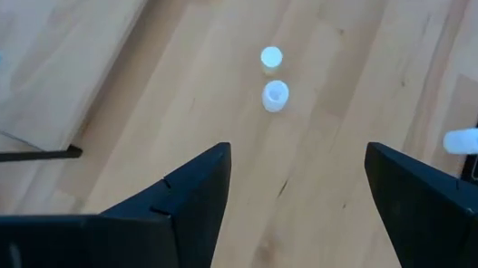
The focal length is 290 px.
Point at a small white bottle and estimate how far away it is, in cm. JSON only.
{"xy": [470, 141], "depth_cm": 38.0}
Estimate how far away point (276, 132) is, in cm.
42.1
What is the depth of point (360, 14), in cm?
45.6
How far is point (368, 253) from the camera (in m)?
0.401
